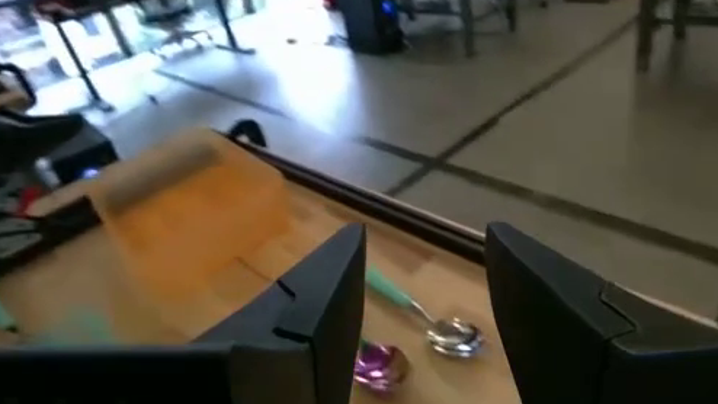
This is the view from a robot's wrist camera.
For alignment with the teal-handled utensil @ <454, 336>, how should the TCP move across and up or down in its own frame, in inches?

right 1.4 in, down 7.6 in

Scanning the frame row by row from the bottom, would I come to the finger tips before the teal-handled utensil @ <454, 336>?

no

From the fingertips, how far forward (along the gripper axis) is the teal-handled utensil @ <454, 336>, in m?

0.200 m

